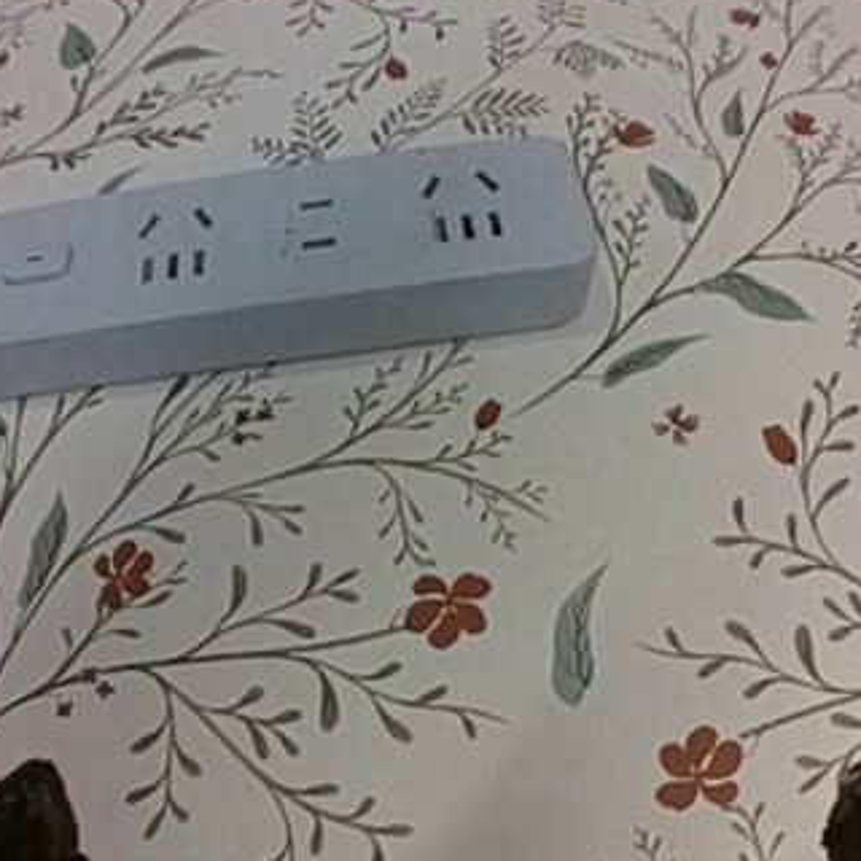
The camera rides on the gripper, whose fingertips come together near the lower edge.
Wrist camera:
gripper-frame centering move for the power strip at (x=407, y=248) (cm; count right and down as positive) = (-1.0, -2.2)
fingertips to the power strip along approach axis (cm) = 13.8
